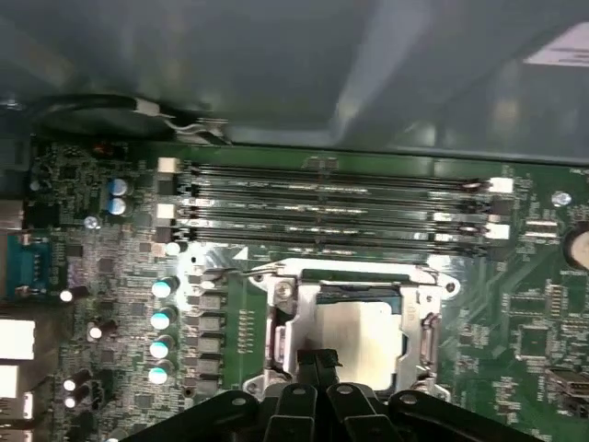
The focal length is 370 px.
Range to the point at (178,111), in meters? The point at (178,111) lies at roughly 0.144 m from the camera.
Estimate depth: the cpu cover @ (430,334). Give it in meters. The estimated depth of the cpu cover @ (430,334) from the camera is 0.174 m.
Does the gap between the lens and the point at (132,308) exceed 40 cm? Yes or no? No.
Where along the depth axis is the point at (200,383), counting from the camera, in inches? The range from the camera to the point at (200,383) is 6.9 in.
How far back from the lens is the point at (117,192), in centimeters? The estimated depth of the point at (117,192) from the camera is 16.8 cm.
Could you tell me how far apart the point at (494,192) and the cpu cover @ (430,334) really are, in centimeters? The estimated distance from the cpu cover @ (430,334) to the point at (494,192) is 7.2 cm.
